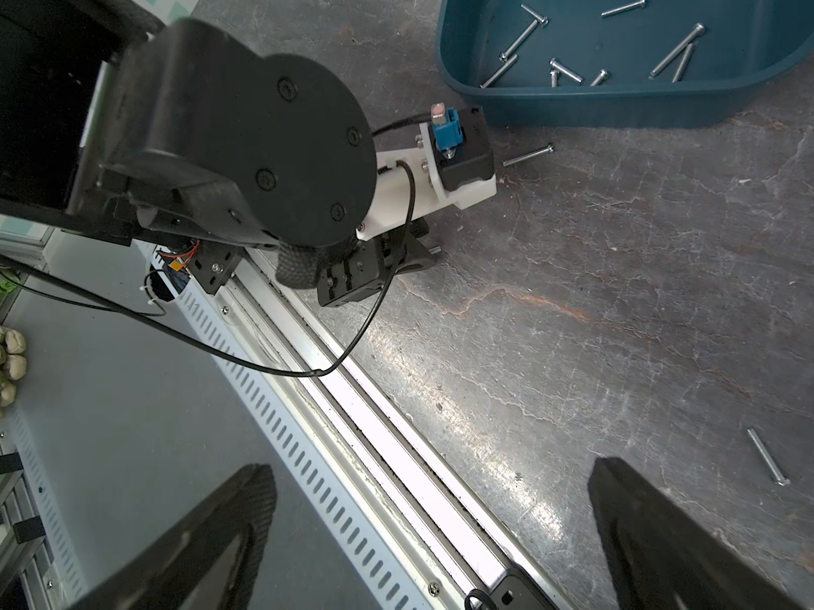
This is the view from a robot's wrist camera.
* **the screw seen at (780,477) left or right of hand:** right
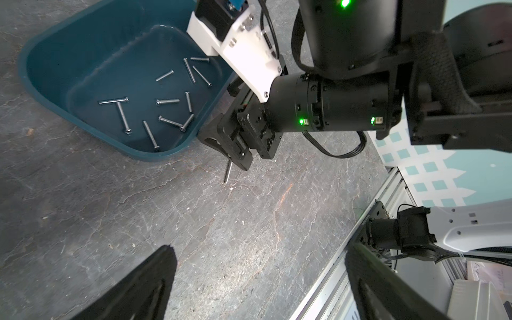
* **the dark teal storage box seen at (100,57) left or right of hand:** left
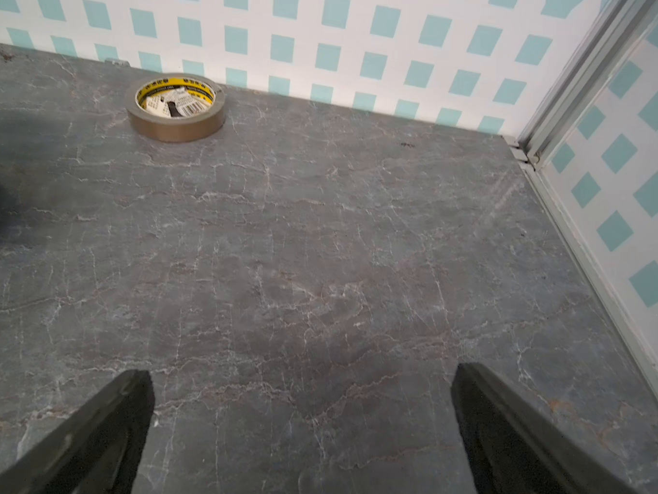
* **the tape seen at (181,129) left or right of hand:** left
